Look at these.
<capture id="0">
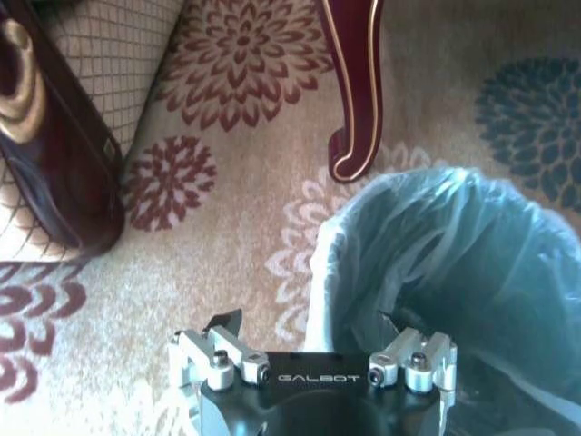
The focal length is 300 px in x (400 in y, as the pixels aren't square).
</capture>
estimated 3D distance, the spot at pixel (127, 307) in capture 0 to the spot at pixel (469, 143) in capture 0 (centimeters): 79
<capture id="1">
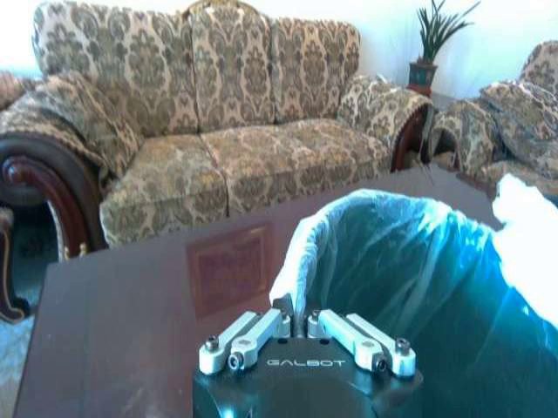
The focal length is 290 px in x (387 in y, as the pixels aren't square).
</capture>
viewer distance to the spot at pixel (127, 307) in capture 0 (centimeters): 59
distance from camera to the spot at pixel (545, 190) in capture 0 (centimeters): 61
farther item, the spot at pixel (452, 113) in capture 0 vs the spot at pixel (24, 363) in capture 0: spot at pixel (452, 113) in capture 0
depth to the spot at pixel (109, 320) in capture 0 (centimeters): 58
